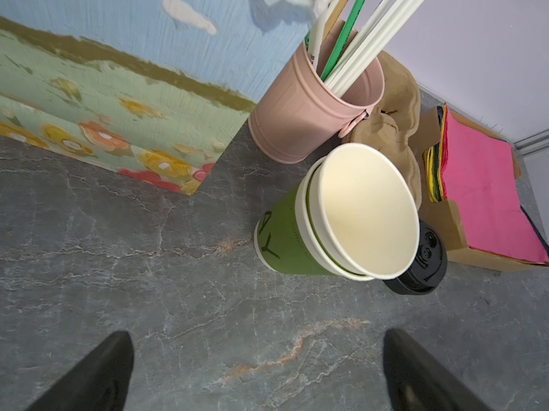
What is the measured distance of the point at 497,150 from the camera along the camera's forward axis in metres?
0.496

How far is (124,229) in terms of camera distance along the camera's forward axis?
22.7cm

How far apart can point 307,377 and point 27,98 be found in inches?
11.97

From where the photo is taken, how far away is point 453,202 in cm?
38.6

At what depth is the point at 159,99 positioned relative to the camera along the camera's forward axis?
0.465ft

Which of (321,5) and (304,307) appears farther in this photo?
(304,307)

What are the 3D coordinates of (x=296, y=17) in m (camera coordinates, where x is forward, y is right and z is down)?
(0.098, 0.008, -0.064)

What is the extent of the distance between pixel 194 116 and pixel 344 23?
0.197 meters

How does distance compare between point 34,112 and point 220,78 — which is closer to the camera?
point 220,78

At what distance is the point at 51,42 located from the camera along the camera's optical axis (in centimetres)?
11.4

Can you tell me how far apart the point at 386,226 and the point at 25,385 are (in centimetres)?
27.3

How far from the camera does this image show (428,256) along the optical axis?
35.0 cm

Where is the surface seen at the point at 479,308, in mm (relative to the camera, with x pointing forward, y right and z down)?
(442, 297, 140)

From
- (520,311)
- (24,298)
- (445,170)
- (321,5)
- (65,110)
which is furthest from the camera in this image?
(520,311)

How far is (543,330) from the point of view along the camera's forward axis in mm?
513

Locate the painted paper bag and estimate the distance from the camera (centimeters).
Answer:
(66, 75), 13.2 centimeters

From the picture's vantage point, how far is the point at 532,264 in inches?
17.99

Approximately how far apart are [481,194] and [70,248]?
0.528 meters
